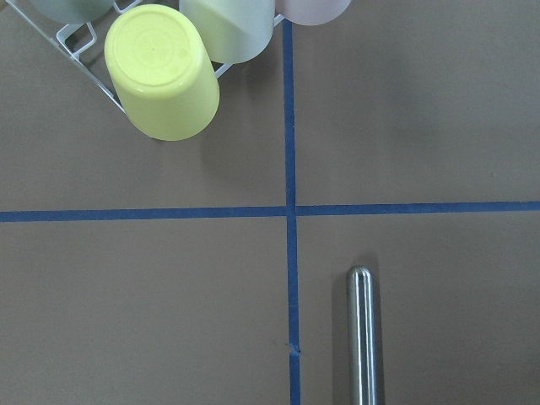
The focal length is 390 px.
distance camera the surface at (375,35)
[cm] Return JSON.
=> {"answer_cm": 39.6}
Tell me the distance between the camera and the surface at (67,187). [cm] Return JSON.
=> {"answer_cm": 37.8}
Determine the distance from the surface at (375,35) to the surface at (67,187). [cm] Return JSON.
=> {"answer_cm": 33.9}
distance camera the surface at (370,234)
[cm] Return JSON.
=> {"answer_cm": 38.9}
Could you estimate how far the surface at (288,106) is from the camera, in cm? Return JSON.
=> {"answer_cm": 39.0}
